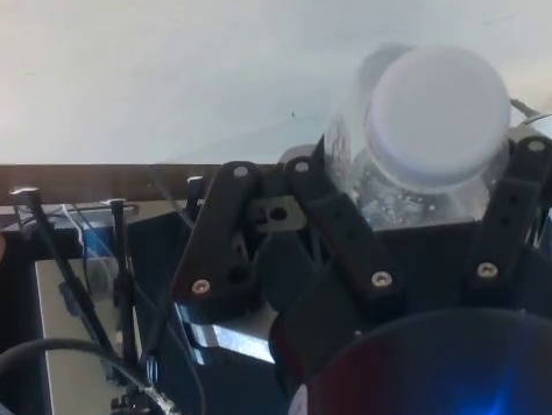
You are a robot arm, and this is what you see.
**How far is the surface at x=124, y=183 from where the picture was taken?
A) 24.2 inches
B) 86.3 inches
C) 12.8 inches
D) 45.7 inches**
D

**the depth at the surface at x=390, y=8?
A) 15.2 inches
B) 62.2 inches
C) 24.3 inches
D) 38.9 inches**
A

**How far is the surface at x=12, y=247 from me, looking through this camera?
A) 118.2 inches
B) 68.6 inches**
A

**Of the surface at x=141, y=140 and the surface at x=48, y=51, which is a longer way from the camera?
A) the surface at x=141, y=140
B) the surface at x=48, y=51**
A

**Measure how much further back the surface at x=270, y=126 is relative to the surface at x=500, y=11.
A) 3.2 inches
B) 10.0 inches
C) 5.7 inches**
B

